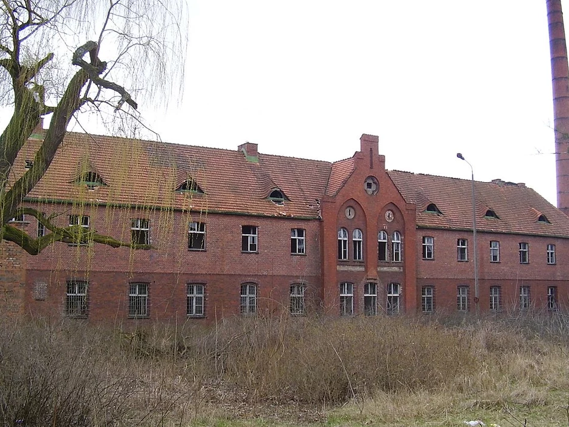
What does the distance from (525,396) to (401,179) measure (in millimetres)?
25345

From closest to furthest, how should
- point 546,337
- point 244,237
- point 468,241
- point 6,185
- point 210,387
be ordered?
point 6,185, point 210,387, point 546,337, point 244,237, point 468,241

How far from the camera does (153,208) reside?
13.0 m

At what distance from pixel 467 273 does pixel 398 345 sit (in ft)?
74.4

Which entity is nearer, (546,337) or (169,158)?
(169,158)

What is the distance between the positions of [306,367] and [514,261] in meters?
27.1

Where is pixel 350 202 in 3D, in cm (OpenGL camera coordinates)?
(319, 51, -3295)

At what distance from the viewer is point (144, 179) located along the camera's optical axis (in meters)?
12.8

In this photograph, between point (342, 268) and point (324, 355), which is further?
point (342, 268)

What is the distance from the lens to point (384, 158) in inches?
1349

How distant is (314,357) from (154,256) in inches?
545

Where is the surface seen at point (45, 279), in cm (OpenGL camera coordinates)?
(-883, -245, -2515)

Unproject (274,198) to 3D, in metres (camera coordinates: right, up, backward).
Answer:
(-0.47, 0.68, -31.23)

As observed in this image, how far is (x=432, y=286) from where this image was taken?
116 feet

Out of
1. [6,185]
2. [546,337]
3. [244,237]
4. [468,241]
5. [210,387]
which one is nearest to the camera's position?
[6,185]

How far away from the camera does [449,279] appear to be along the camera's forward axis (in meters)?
36.0

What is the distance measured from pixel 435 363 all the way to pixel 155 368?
6.22 m

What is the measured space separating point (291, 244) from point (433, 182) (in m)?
12.3

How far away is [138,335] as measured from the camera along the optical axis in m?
17.7

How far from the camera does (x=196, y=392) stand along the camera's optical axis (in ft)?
42.4

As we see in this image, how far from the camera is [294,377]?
14.7 metres

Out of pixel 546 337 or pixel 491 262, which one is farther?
pixel 491 262

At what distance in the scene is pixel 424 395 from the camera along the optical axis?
1374 cm
